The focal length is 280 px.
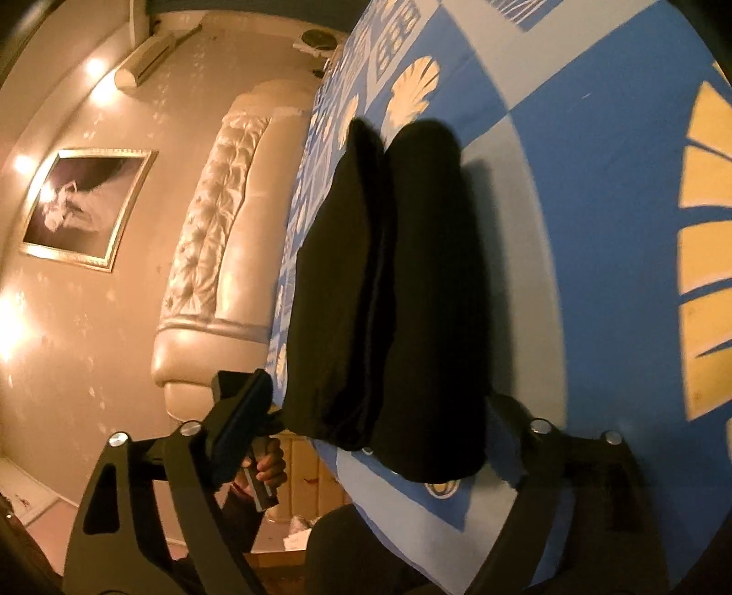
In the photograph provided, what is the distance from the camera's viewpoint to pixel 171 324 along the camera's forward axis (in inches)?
41.10

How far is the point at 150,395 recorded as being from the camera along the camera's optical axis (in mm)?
1126

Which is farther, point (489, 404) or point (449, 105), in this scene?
point (449, 105)

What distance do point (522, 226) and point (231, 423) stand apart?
0.124 meters

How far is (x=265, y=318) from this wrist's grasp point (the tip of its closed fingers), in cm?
108.0

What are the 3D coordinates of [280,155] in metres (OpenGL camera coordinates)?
(-0.445, 0.731, -1.288)

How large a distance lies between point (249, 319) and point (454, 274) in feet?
3.693

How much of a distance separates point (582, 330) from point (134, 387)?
1758 mm

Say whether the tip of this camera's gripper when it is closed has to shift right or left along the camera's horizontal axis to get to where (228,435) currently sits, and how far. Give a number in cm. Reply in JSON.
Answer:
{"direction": "left", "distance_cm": 4.4}

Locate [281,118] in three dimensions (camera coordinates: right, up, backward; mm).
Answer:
(-490, 1029, -1344)

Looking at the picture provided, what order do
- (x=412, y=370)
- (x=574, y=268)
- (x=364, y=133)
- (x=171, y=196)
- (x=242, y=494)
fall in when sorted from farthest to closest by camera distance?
1. (x=171, y=196)
2. (x=242, y=494)
3. (x=364, y=133)
4. (x=412, y=370)
5. (x=574, y=268)

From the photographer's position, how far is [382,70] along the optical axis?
313 mm

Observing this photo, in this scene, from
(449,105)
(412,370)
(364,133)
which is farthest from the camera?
(449,105)

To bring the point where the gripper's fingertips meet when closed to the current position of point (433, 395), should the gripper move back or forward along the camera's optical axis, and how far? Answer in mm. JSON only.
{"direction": "back", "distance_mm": 37}

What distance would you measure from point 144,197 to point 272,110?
38.73 inches

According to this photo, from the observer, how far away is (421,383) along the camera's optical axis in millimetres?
96

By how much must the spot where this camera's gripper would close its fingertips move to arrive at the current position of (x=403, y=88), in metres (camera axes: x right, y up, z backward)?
(0.038, 0.249, -0.099)

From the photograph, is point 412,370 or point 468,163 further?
point 468,163

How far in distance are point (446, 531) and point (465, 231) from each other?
144 millimetres

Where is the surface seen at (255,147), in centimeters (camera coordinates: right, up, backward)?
(-60.2, 81.7, -130.7)

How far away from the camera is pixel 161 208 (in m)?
1.330

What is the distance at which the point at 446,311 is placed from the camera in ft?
0.326

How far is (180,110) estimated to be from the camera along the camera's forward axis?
4.734 ft

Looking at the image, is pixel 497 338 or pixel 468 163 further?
pixel 468 163

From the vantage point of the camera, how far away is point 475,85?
0.121 meters

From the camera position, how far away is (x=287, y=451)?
105.8 cm
